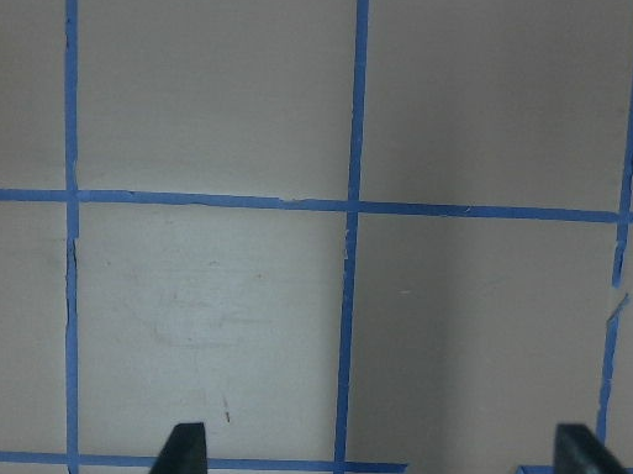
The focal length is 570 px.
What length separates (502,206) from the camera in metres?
0.499

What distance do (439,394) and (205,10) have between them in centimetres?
39.2

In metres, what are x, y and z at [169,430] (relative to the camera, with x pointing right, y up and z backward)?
(-0.132, -0.174, -0.521)

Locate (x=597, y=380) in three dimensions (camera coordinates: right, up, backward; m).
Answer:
(0.258, -0.132, -0.519)

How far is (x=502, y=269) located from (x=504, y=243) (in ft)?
0.076

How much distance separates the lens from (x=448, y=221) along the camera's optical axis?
50.0 centimetres

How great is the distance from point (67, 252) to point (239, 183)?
0.528ft

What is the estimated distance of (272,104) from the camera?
0.487m

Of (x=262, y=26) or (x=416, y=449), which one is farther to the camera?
(x=416, y=449)

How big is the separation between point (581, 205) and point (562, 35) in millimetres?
148

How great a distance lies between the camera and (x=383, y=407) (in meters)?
0.520

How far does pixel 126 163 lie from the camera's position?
19.38 inches

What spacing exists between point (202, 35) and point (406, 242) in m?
0.247

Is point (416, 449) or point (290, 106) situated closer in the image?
point (290, 106)

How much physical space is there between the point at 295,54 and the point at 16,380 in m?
0.376

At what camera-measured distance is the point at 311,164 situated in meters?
0.494

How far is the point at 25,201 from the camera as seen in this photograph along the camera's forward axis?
49.5cm

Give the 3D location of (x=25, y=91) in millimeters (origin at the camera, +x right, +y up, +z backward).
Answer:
(-244, 122, -484)

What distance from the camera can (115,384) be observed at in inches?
20.30

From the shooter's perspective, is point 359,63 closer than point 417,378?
Yes

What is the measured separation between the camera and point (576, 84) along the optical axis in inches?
19.16
